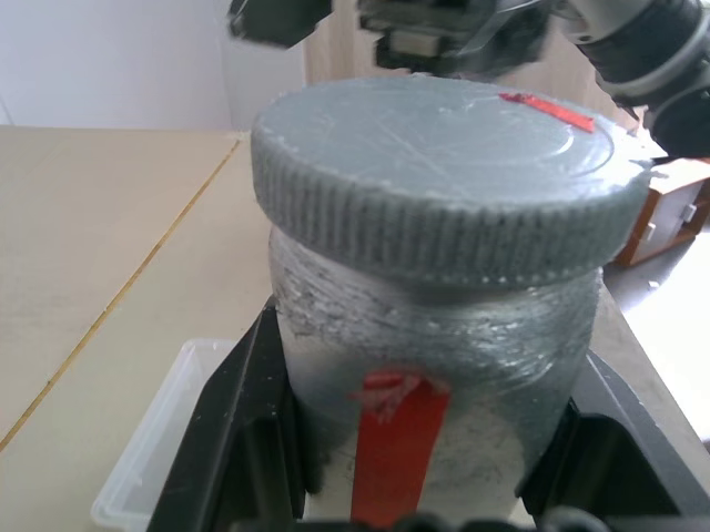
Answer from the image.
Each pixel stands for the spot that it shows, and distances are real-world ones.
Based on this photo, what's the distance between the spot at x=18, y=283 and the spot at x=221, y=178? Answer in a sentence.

They're about 22.8 cm apart.

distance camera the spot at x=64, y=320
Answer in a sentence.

I'd say 31.7 cm.

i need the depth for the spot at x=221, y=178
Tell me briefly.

50.8 cm from the camera.

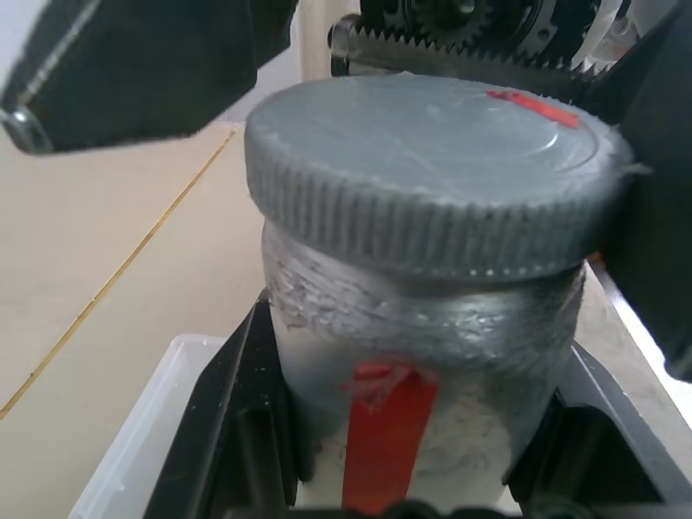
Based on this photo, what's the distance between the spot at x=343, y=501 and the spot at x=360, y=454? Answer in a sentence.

They're about 1.2 cm apart.

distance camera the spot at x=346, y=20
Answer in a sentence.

I'd say 10.4 cm.

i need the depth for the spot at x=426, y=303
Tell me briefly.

5.3 cm from the camera.

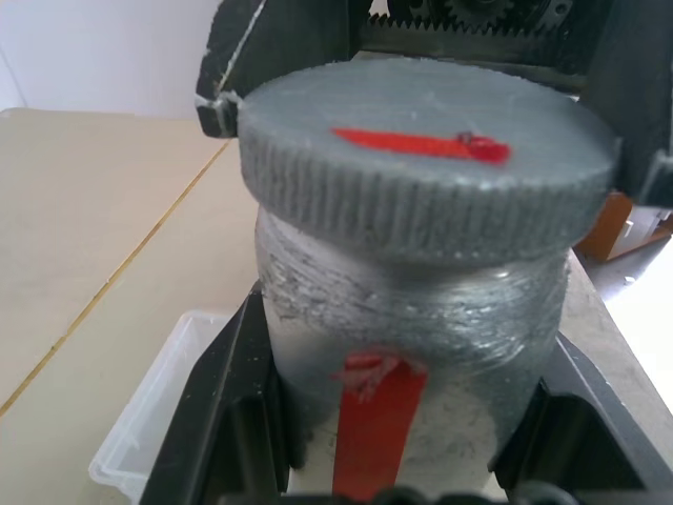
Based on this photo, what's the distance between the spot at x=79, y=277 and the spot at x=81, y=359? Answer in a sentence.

They're about 9.3 cm apart.

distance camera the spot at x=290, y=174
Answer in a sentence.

I'd say 5.4 cm.

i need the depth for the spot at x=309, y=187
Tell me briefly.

5.3 cm from the camera.

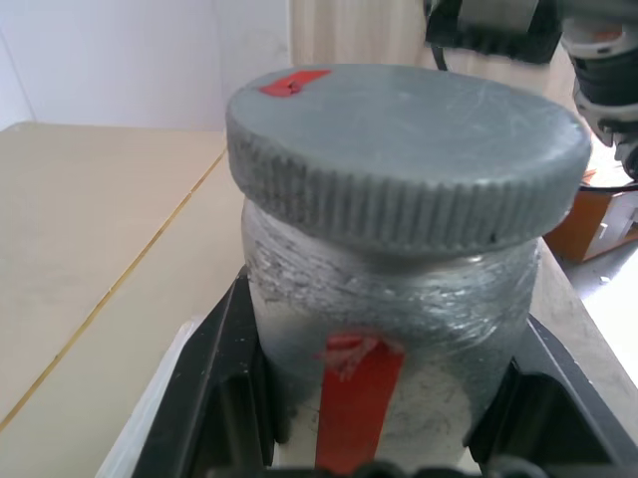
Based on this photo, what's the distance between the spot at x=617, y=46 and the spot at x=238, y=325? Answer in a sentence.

They're about 24.8 cm apart.

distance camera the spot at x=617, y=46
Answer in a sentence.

I'd say 20.4 cm.

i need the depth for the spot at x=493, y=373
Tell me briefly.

6.1 cm from the camera.

